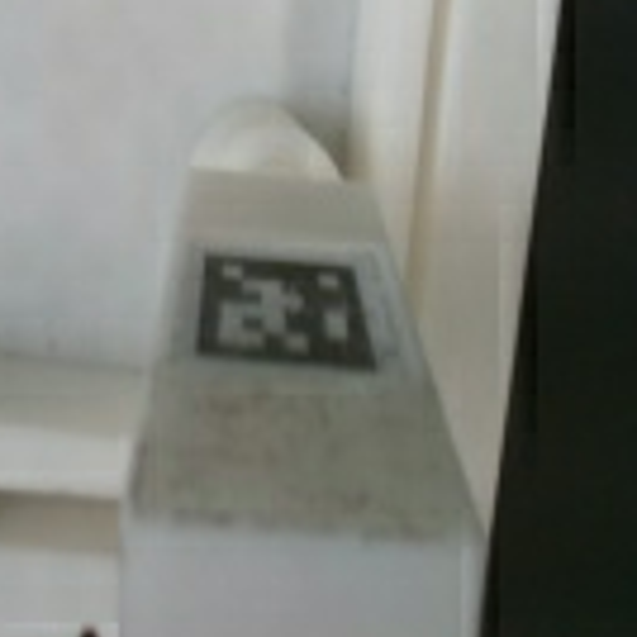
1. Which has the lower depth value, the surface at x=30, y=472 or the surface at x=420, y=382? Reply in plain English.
Of the surface at x=30, y=472 and the surface at x=420, y=382, the shallower in depth is the surface at x=420, y=382.
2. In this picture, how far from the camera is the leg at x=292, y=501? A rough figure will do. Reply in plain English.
The leg at x=292, y=501 has a depth from the camera of 64 millimetres.
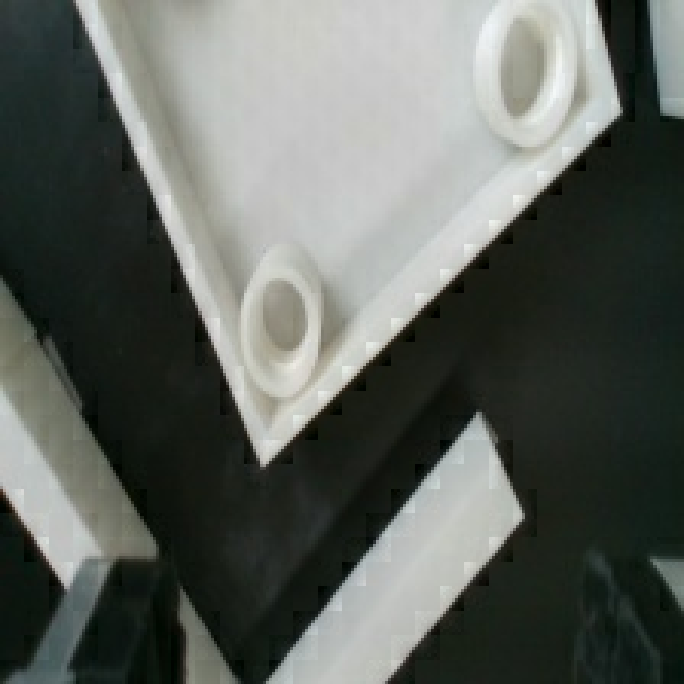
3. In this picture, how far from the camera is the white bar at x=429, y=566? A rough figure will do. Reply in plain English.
The white bar at x=429, y=566 has a depth from the camera of 220 millimetres.
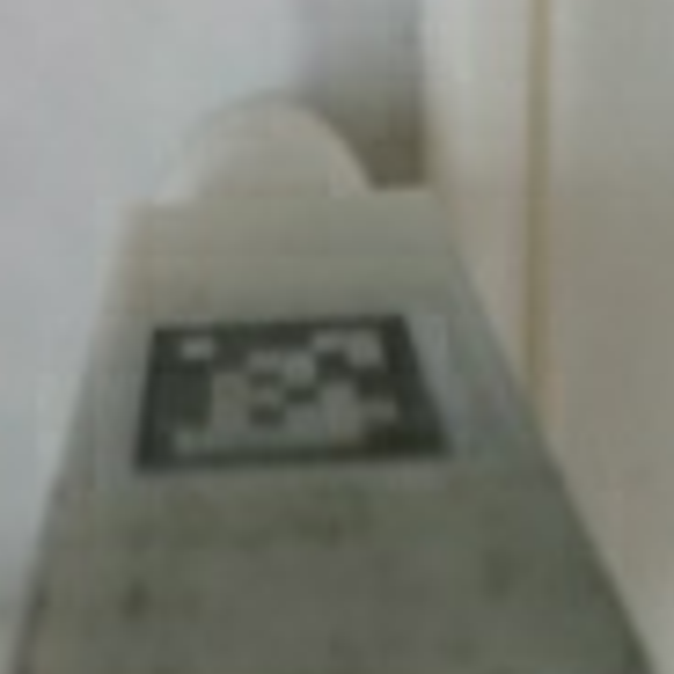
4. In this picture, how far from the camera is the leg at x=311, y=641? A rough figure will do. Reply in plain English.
The leg at x=311, y=641 has a depth from the camera of 58 millimetres.
